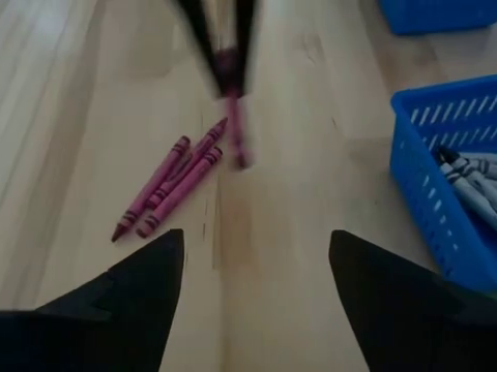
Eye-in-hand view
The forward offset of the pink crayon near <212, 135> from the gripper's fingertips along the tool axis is 15.2cm.
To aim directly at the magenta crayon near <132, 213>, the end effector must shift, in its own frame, down.
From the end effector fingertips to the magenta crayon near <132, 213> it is 13.4cm.
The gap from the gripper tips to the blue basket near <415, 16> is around 27.4cm.
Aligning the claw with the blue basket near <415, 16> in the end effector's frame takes 14.4cm right and 9.7cm up.
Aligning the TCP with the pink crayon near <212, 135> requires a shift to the left.
